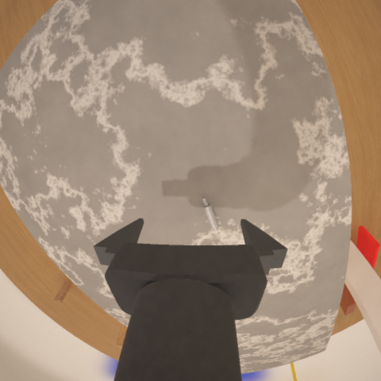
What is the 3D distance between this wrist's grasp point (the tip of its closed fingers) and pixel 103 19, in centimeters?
25.3

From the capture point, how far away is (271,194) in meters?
0.224

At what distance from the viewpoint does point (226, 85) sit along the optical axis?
0.176 m

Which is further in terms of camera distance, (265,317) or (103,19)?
(265,317)

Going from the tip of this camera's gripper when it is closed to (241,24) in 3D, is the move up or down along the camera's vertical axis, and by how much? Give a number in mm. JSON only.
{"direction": "up", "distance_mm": 203}

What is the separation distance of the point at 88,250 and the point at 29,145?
202 millimetres

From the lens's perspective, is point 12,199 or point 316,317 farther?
point 316,317

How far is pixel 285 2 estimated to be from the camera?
0.122m

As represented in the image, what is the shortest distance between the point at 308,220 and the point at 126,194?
252 mm

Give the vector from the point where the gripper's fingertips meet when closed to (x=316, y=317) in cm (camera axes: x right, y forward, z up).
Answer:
(34.0, 19.0, -32.6)

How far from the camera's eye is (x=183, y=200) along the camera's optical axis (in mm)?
237

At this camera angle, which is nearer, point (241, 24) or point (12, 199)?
point (241, 24)

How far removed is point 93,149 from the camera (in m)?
0.217

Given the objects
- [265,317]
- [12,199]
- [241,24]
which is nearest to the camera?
[241,24]

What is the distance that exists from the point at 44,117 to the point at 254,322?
0.571 meters

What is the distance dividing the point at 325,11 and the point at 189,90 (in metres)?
1.388

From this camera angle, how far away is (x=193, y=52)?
0.163m

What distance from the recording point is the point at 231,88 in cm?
17.7

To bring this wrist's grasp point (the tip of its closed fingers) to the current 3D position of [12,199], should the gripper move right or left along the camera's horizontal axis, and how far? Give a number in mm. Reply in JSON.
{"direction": "left", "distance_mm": 359}

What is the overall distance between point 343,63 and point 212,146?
1.314 metres

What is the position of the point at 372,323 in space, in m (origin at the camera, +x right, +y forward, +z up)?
(1.138, 0.601, -0.856)

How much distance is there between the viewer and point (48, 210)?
26.8 centimetres

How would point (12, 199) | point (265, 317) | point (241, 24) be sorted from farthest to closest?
point (265, 317) → point (12, 199) → point (241, 24)

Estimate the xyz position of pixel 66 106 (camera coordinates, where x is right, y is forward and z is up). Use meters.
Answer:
(-0.158, 0.194, 0.105)

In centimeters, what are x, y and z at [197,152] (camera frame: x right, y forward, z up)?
(0.8, 21.0, 4.2)

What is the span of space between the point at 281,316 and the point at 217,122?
17.53 inches

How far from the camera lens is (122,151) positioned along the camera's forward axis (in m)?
0.216
